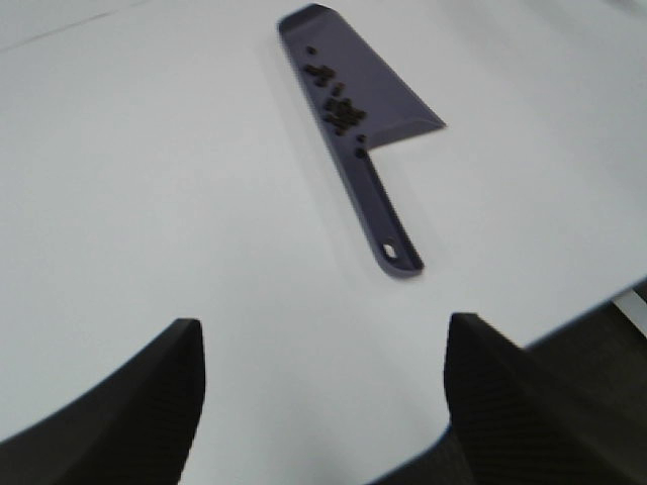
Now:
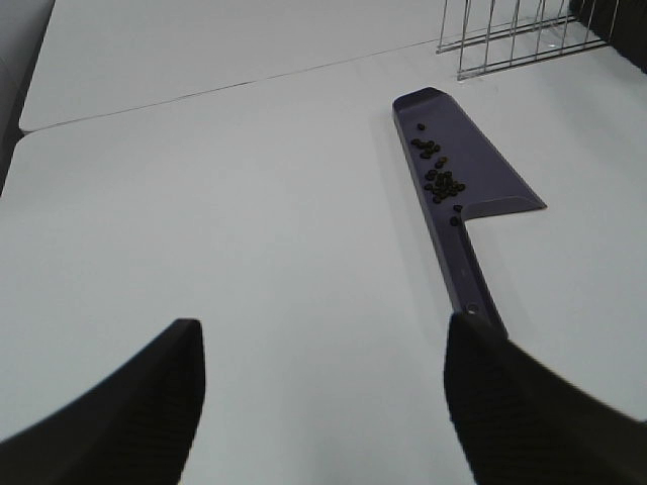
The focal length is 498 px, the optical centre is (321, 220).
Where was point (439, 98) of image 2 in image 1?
[325, 16]
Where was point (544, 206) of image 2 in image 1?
[444, 126]
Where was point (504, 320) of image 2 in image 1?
[419, 249]
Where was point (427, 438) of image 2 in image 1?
[359, 382]
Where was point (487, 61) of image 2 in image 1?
out of view
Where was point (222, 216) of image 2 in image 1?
[103, 180]
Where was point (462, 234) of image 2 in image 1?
[368, 166]
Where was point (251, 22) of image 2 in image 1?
out of view
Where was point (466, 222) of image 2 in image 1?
[370, 152]
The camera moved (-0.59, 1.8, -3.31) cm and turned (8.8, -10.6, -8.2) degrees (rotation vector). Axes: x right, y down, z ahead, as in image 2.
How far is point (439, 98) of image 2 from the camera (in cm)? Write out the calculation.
Same point in image 1: (325, 16)
Lens distortion: small
Without the rotation = (325, 16) rotated by (-8.8, 10.6, 8.2) degrees = (439, 106)
Shift in y = 106 - 98 = 8 px, too small to triangulate
Depth by eye ~ 61.0 cm
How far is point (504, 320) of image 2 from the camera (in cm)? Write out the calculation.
Same point in image 1: (419, 249)
Lens distortion: small
Without the rotation = (419, 249) rotated by (-8.8, 10.6, 8.2) degrees = (512, 353)
Shift in y = 353 - 320 = 33 px
Pixels from centre = 353 - 220 = 133 px
Depth = (focal length * move down - pixels from centre * move ahead) / shift = (498 * 1.8 - 133 * (-3.31)) / 33 = (896.4 - (-440.23)) / 33 = 1336.63 / 33 = 40.5 cm
